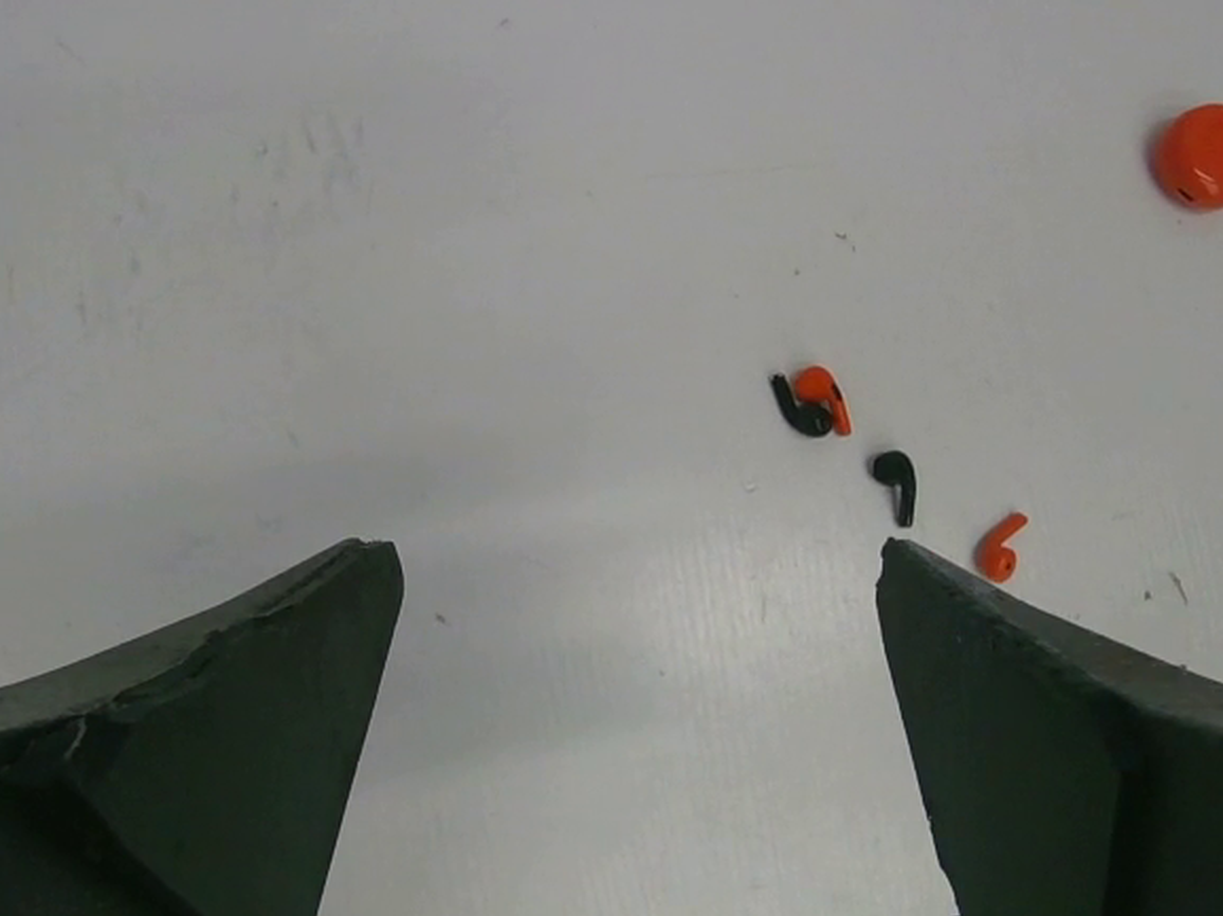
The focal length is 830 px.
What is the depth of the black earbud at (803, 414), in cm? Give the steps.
True size ≈ 2.9 cm
Edge pixels: (772, 391), (828, 432)
Apparent size = sqrt((828 - 772)^2 + (432 - 391)^2) = 69 px
Depth = focal length * true size / apparent size = 830 * 2.9 / 69 = 34.9 cm
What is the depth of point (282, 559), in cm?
31.8
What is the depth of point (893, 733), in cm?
34.0
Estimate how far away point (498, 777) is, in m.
0.32
